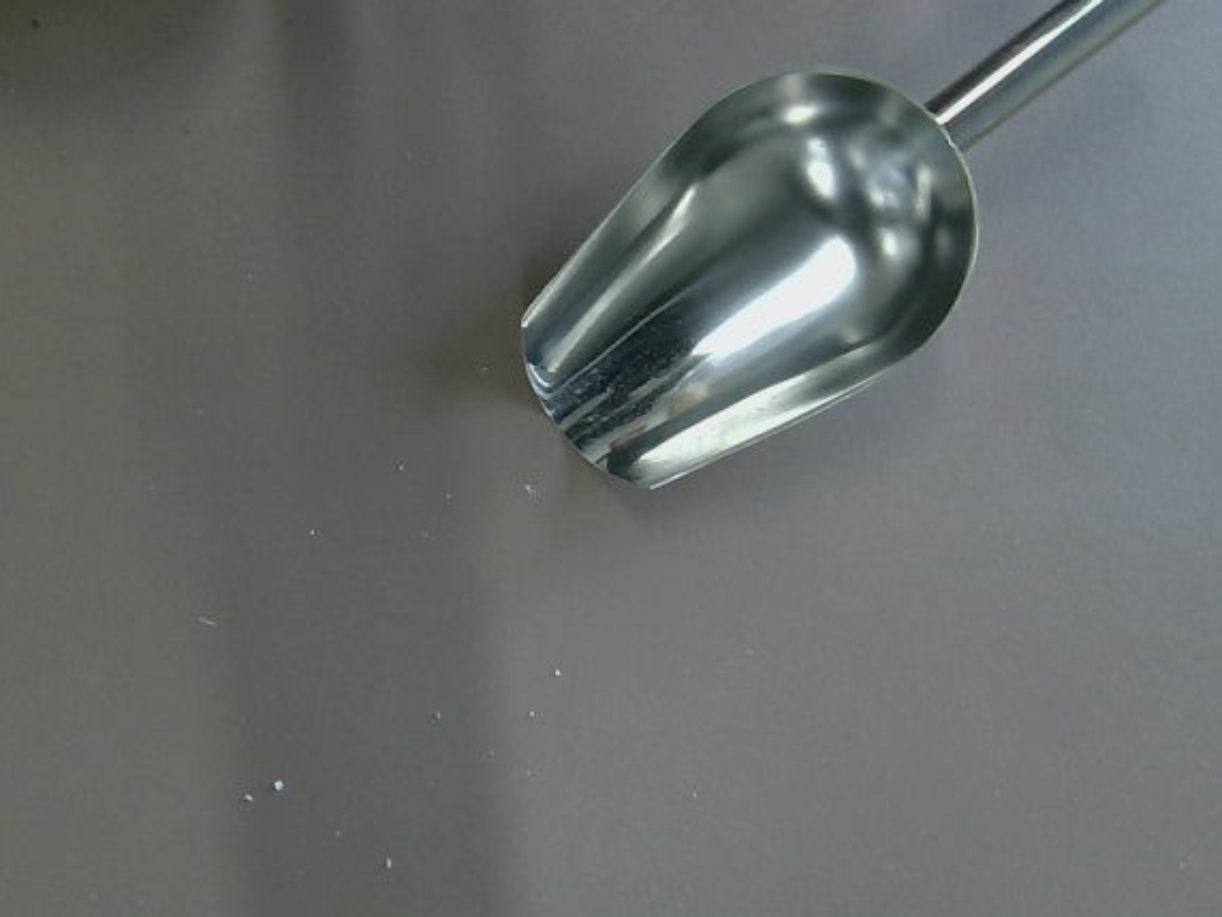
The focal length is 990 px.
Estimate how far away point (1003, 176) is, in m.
0.330
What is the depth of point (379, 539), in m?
0.334
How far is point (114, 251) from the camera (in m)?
0.337
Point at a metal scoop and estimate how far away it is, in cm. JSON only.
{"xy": [750, 276], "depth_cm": 30.5}
